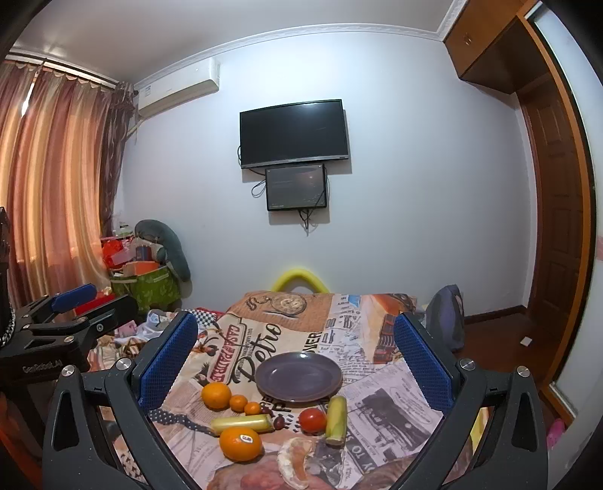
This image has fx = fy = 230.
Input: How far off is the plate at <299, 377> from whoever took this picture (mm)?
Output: 478 millimeters
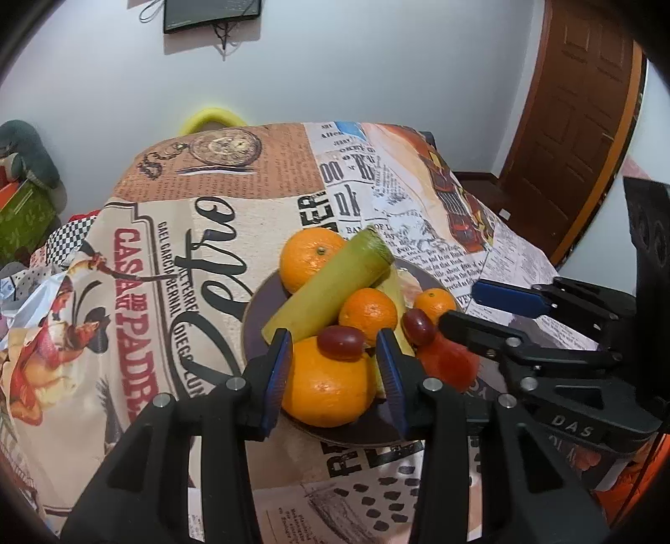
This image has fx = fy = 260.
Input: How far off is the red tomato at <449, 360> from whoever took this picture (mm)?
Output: 149 millimeters
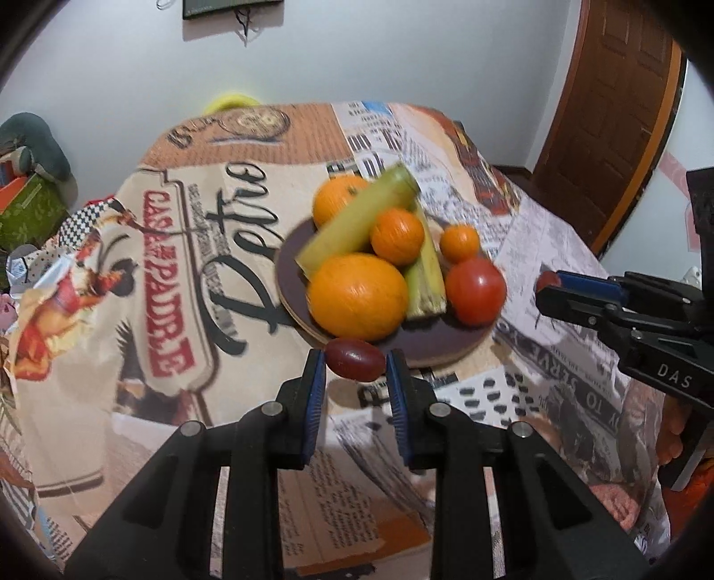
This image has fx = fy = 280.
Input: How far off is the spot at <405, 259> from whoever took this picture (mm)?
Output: 180 millimeters
